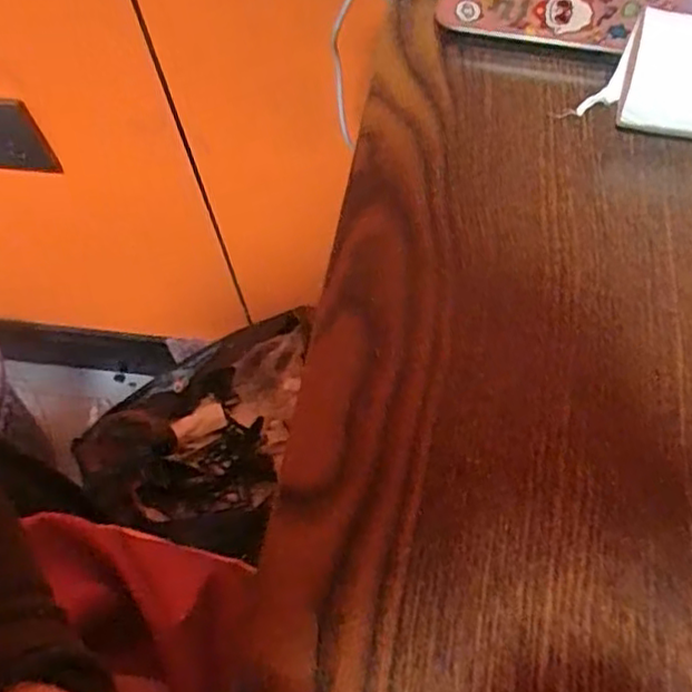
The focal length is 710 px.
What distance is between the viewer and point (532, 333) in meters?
0.233

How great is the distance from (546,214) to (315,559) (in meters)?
0.146

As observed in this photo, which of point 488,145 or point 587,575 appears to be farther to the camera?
point 488,145

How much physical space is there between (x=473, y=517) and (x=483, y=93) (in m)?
0.173

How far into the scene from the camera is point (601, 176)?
26.3cm

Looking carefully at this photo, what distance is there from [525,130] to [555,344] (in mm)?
96

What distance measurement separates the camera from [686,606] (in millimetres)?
191

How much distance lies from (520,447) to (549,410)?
0.016 meters

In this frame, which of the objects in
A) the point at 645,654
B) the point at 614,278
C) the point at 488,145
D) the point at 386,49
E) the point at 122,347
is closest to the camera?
the point at 645,654

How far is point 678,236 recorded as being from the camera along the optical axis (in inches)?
9.76

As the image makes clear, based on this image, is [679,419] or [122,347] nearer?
[679,419]

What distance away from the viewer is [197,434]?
0.785 meters

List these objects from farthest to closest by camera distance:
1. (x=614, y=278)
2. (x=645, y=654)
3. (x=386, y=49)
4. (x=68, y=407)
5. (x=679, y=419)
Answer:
1. (x=68, y=407)
2. (x=386, y=49)
3. (x=614, y=278)
4. (x=679, y=419)
5. (x=645, y=654)

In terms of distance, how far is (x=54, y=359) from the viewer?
1.093 meters

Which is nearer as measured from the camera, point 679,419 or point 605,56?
point 679,419

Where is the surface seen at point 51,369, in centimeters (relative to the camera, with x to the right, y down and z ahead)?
(-44.9, 3.5, 110.6)

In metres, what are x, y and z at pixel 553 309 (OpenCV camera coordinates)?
(0.070, -0.013, 0.237)

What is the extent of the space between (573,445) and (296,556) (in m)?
0.089

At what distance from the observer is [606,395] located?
22.2cm

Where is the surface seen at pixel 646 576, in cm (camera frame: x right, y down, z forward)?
(8.3, 6.4, 19.5)

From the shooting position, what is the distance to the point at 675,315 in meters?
0.233

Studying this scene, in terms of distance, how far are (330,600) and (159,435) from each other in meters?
0.563

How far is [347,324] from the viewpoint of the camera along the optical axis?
0.240 m
